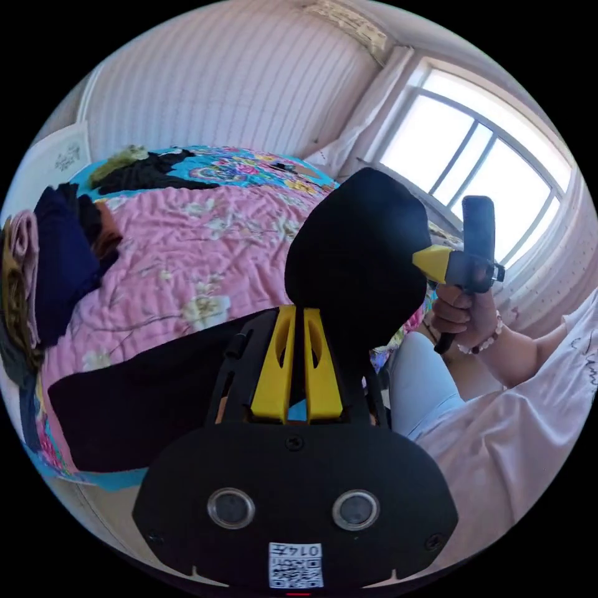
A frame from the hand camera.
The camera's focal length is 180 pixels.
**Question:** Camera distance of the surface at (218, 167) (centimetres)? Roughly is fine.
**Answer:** Roughly 81 centimetres from the viewpoint.

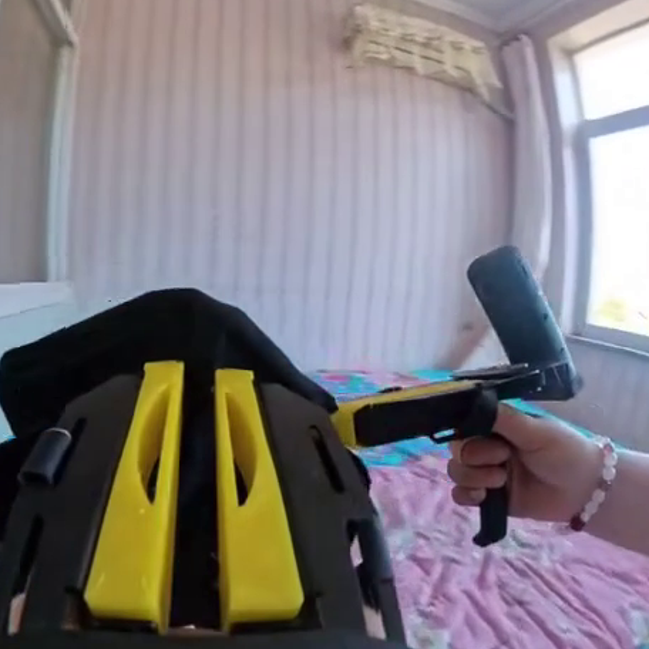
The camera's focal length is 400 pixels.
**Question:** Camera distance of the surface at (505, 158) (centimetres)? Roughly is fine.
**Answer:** Roughly 259 centimetres from the viewpoint.

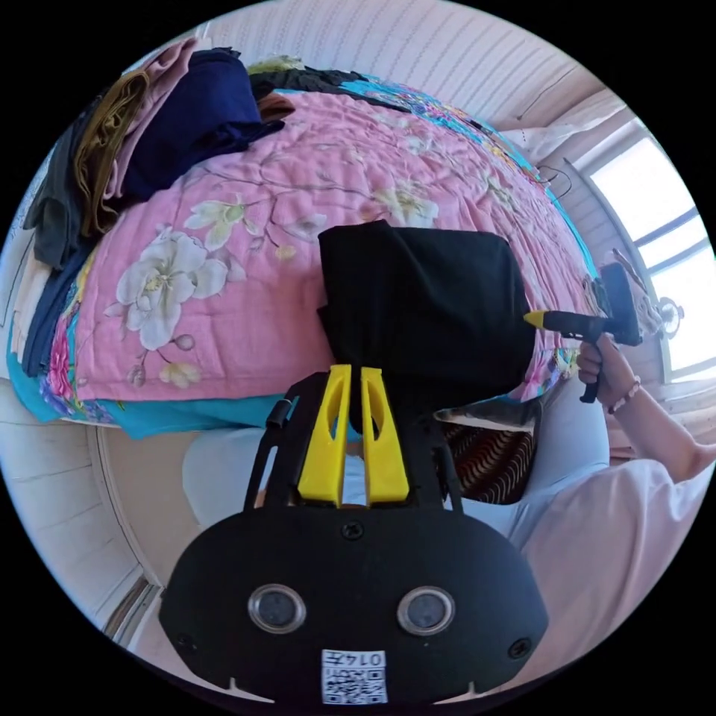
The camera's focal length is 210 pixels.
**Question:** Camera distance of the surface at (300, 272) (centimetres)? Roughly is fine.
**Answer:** Roughly 19 centimetres from the viewpoint.

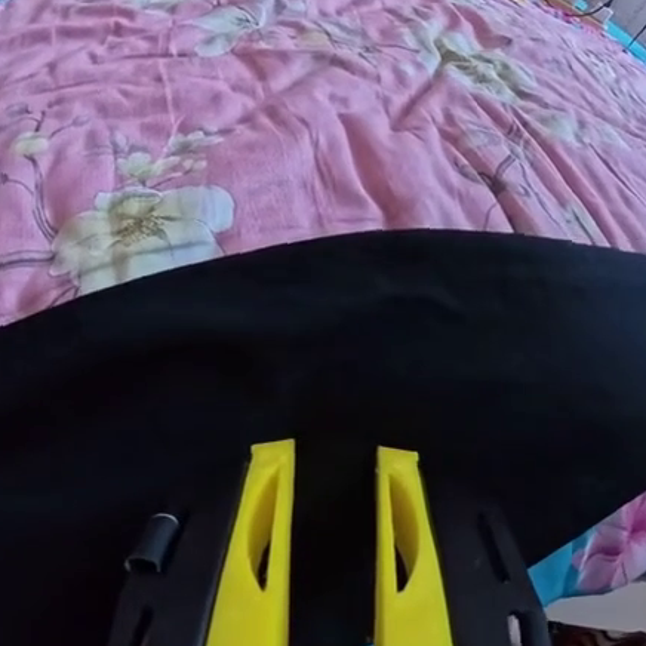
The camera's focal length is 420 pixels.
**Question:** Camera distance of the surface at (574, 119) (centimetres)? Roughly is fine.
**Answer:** Roughly 42 centimetres from the viewpoint.

